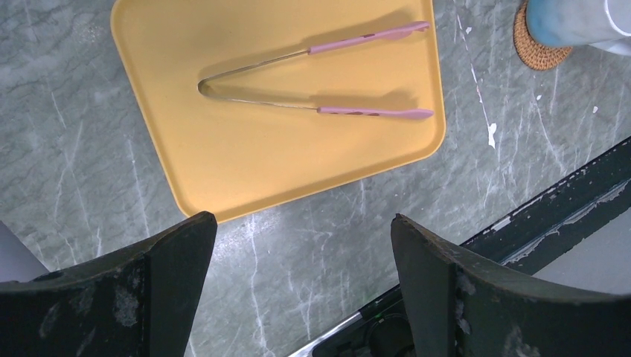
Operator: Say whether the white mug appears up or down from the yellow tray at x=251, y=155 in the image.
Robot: up
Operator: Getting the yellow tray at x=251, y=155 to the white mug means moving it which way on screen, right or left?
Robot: right
